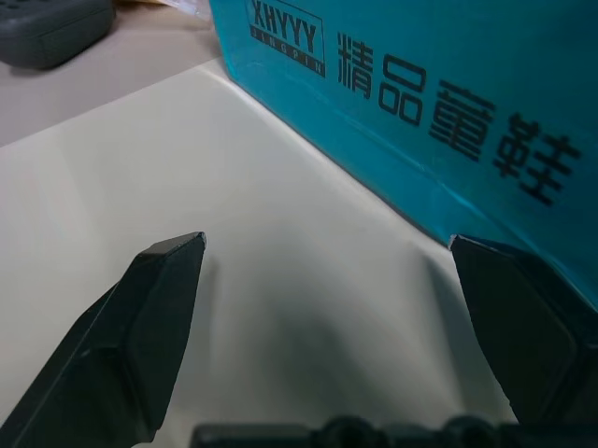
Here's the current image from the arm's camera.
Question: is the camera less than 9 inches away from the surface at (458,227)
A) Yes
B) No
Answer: A)

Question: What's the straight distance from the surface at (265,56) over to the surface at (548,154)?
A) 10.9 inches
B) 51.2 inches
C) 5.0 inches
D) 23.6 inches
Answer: C)

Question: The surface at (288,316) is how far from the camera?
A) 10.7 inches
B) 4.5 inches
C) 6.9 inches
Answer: B)

